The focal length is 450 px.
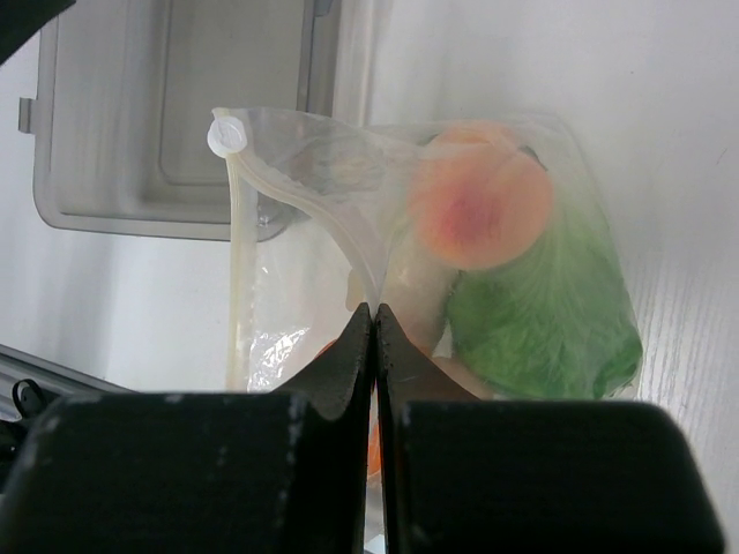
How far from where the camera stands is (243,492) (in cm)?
2.9

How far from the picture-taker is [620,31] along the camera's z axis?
1.135 feet

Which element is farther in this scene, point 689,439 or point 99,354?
point 99,354

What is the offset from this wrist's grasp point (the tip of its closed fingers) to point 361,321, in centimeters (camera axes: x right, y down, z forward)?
(-0.2, -0.3, -1.8)

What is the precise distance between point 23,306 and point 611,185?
2.338 feet

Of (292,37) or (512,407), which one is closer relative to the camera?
(512,407)

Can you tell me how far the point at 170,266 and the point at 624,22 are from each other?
1.614 feet

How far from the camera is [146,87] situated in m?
0.514

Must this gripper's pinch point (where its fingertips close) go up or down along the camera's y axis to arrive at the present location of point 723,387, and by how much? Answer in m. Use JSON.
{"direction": "down", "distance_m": 0.064}

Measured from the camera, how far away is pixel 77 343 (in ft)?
1.778

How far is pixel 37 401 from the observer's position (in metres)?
0.522

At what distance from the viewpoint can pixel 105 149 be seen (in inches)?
20.12

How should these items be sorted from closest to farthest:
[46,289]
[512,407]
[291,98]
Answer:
[512,407], [291,98], [46,289]

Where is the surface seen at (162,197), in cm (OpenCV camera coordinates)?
(-23.7, -8.6, 49.6)

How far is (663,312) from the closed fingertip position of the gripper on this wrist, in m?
0.273

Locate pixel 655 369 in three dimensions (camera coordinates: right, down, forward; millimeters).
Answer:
(208, 71, 319)

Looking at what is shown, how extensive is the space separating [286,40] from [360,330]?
43.2 centimetres

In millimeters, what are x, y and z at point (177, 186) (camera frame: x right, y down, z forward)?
(-218, -98, 492)

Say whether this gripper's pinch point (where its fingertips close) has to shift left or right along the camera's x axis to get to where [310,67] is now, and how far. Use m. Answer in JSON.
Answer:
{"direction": "left", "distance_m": 0.062}

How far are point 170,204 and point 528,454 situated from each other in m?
0.527

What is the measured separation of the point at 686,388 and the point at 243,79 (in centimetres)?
49.6

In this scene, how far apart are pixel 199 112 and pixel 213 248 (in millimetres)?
155

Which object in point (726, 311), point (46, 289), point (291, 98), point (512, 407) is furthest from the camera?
point (46, 289)

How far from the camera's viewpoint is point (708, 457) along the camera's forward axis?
0.306m

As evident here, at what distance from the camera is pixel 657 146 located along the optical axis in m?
0.329

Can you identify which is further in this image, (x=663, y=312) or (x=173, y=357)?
(x=173, y=357)

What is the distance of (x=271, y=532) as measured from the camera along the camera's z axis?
3.1 centimetres
